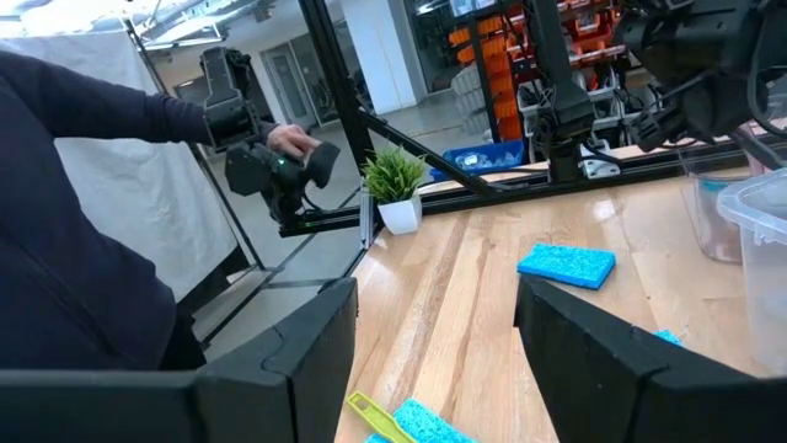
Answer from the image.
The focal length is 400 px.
Cutting the print down the middle and keeping only the left piece, would you still have most of the sponge bin at x=753, y=201? No.
If something struck the blue sponge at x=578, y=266 on its right as seen in the photo, would the blue sponge move toward the middle or the edge of the frame? The middle.
